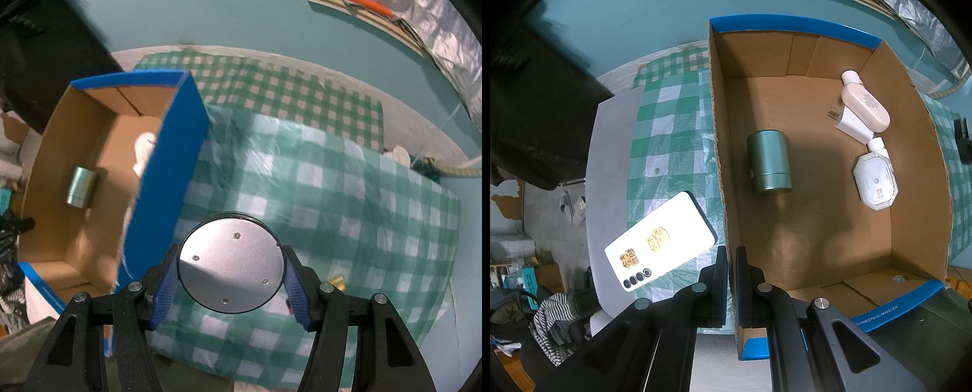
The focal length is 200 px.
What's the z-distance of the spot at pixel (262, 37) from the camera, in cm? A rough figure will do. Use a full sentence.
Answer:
The spot at pixel (262, 37) appears at a camera distance of 54 centimetres.
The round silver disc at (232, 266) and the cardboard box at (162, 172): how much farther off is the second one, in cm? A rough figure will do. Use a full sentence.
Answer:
Compared with the round silver disc at (232, 266), the cardboard box at (162, 172) is farther from the lens by 7 centimetres.
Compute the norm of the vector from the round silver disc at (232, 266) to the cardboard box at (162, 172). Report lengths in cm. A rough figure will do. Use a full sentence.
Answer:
The segment joining the round silver disc at (232, 266) and the cardboard box at (162, 172) has a length of 11 centimetres.
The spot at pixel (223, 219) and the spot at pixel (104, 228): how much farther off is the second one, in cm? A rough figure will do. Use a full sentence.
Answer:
Along the depth axis, the spot at pixel (104, 228) lies beyond the spot at pixel (223, 219) by 14 centimetres.
